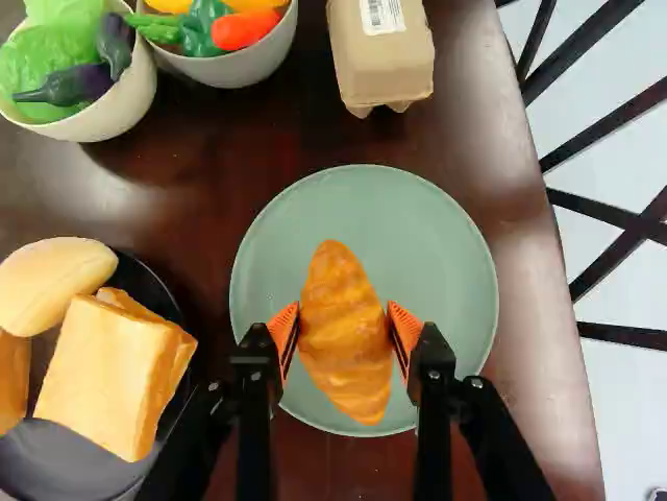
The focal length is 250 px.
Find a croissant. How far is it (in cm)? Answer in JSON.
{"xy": [342, 351], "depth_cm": 15.5}
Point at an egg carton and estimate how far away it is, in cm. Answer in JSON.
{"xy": [383, 52], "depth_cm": 22.1}
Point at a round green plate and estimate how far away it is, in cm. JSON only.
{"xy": [439, 262], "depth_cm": 25.0}
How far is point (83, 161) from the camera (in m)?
0.28
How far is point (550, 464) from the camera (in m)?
0.23
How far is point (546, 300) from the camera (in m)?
0.25
